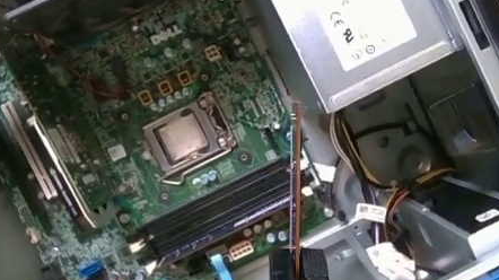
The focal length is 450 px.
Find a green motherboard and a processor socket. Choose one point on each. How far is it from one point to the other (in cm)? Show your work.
Green motherboard: pixel (136, 130), depth ≈ 37.7 cm
Processor socket: pixel (190, 136), depth ≈ 37.3 cm
Offset in the image plane ≈ 4.7 cm
Depth offset = 37.7 − 37.3 = 0.4 cm
Straight-line distance = √(offset in the image plane² + depth offset²) = √(4.7² + 0.4²) = 4.7 cm
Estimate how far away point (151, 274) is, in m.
0.380
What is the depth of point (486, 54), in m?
0.225
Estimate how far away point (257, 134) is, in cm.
37.8
